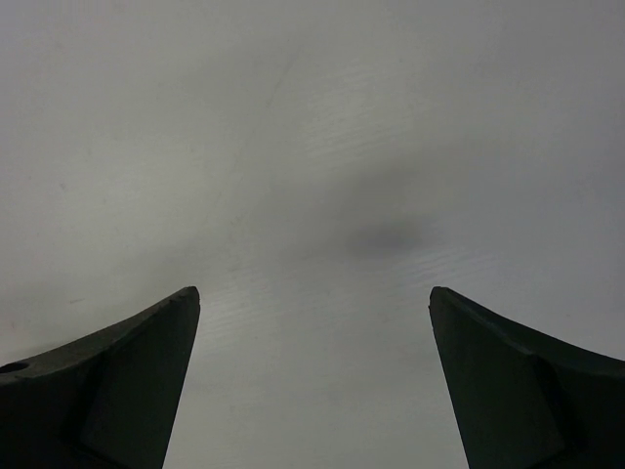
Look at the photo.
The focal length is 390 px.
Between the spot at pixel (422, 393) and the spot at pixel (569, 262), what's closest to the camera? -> the spot at pixel (569, 262)
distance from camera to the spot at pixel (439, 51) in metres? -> 0.21 m
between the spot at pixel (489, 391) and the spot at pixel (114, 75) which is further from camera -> the spot at pixel (114, 75)
